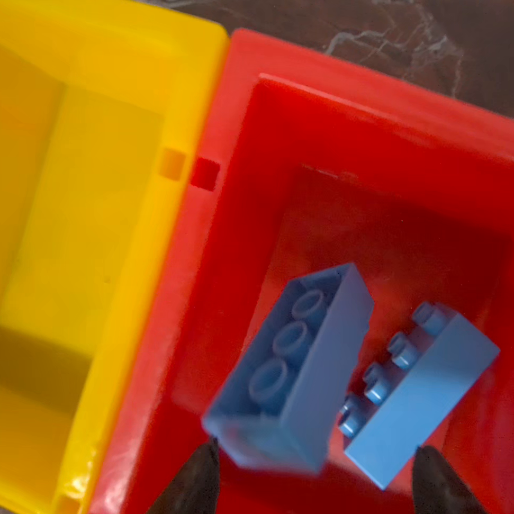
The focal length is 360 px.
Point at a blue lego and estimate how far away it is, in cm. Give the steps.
Location: (438, 361)
Opposite edges: (350, 459), (467, 320)
Size in pixels = √((467 − 350)² + (459 − 320)²) = 182 px
True size ≈ 6.2 cm
Depth = focal length × true size ÷ size in pixels = 360 × 6.2 ÷ 182 = 12.3 cm
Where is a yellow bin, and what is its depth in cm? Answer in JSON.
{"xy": [14, 94], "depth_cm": 15.3}
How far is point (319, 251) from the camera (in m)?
0.160
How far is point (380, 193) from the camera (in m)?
0.157
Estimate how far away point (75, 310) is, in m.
0.175
